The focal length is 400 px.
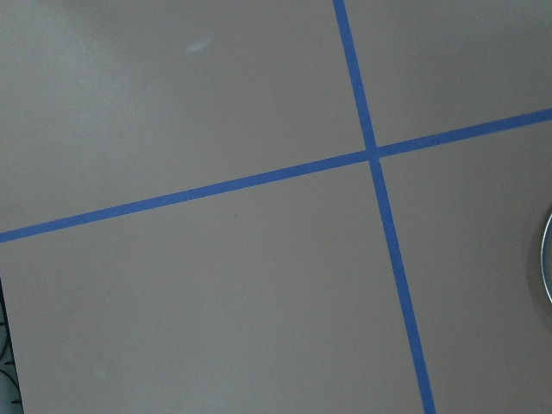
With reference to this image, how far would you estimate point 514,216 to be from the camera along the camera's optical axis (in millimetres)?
356

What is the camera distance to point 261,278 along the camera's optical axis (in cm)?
38.5

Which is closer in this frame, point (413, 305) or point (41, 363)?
point (413, 305)

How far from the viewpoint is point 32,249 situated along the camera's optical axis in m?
0.418

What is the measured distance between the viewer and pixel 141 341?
0.400 meters

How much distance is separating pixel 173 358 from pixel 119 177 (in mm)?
189

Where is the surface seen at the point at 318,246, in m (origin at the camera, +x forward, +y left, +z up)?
(0.379, -0.040, -0.036)

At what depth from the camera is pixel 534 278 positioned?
0.353 meters

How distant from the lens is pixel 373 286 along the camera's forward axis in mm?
371

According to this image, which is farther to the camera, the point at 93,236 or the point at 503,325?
the point at 93,236

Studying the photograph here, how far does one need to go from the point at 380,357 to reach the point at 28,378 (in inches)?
14.18

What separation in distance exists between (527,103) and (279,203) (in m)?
0.240

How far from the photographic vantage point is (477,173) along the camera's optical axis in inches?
14.21

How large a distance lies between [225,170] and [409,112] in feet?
0.594

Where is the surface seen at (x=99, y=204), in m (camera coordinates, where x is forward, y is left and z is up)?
(0.409, 0.180, 0.004)

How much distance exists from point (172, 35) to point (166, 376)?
0.340 meters

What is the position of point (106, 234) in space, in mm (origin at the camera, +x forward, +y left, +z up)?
(407, 172, -26)

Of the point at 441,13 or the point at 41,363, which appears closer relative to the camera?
the point at 441,13

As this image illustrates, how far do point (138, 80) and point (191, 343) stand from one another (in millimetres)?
269

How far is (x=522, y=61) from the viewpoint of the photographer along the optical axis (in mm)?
357

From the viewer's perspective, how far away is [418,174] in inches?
14.47
